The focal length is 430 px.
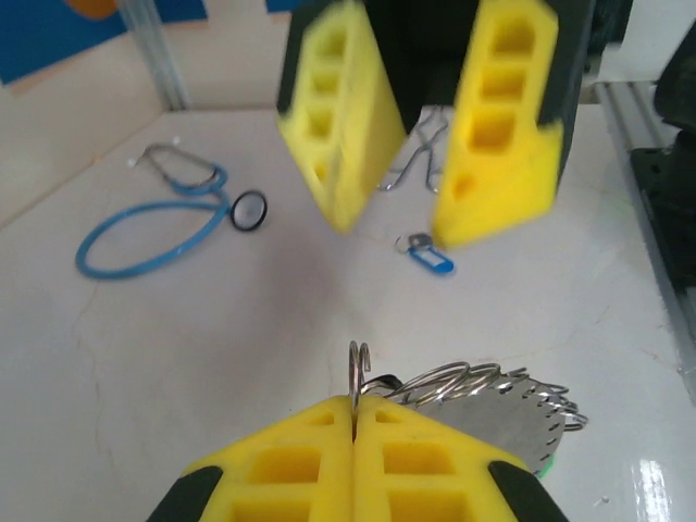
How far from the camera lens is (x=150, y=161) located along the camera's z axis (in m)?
0.61

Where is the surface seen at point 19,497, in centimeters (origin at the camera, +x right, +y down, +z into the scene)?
(-20.5, 14.8, 26.4)

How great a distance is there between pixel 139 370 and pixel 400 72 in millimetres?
293

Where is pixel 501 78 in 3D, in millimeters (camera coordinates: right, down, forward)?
(37, -44, 103)

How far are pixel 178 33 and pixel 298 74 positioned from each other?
0.76 meters

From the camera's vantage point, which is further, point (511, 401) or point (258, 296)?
point (258, 296)

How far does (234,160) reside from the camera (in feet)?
1.89

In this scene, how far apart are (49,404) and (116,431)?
0.229 ft

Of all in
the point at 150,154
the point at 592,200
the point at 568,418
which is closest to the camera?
the point at 568,418

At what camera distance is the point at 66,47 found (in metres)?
0.63

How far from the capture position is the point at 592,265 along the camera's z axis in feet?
1.12

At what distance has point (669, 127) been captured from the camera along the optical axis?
48.3 cm

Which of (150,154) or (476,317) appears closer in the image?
(476,317)

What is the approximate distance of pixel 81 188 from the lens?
579 mm

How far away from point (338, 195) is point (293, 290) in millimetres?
255

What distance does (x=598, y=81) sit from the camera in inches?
23.73

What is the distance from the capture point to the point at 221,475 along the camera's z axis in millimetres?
63

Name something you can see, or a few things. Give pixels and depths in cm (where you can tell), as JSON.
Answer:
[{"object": "tabletop", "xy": [219, 360], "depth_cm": 32.4}, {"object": "blue-tagged key", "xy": [426, 260], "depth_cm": 36.8}, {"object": "large scalloped silvery metal keyring", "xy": [511, 406]}]
